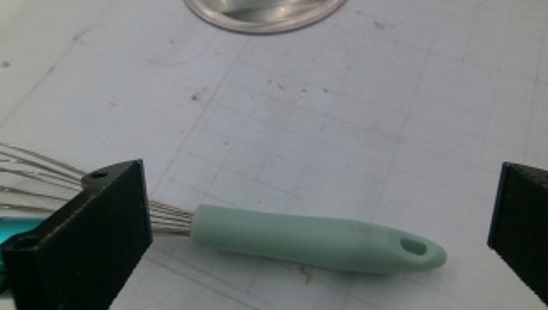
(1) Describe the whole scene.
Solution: A whisk with a muted green handle lies across a scuffed white surface with faint grid lines, its wires running off to the left. Black gripper fingers show at the left and right edges, with a bit of something teal at the lower left. At the top, the rim of a round, shiny metal object is partly in view.
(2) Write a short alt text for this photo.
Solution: A whisk with a pale green handle lies on a white surface marked with faint grid lines, between two black gripper fingers.
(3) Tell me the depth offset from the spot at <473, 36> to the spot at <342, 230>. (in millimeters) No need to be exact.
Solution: -86 mm
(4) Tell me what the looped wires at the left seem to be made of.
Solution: They seem to be made of thin, shiny metal, probably steel.
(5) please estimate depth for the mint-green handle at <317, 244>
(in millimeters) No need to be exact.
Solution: 179 mm
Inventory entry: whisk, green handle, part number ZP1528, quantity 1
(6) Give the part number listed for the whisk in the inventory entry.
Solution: The part number listed for the whisk is ZP1528.
